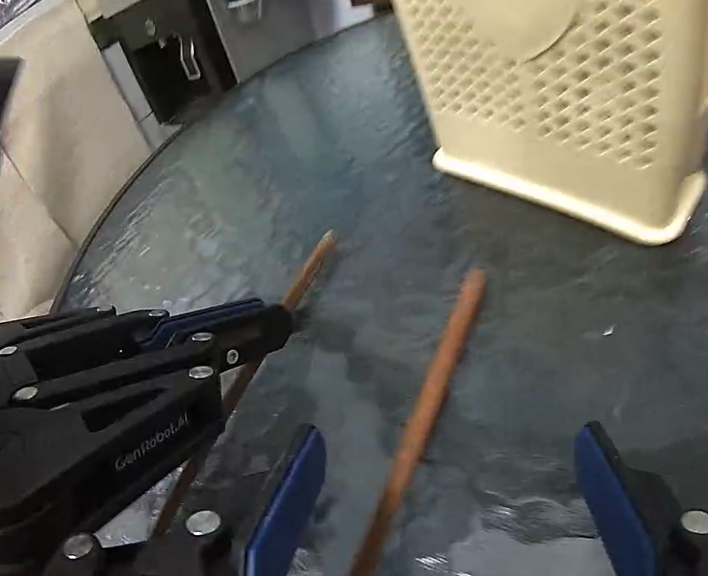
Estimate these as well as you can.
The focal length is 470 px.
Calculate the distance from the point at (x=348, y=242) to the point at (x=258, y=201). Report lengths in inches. 3.4 in.
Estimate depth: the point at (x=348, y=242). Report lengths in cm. 22.6 cm.
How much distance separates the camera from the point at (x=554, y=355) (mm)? 148 mm.
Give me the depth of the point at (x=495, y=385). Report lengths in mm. 149 mm.
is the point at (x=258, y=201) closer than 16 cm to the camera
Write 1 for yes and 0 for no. 0
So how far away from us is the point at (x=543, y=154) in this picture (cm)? 18.0 cm.
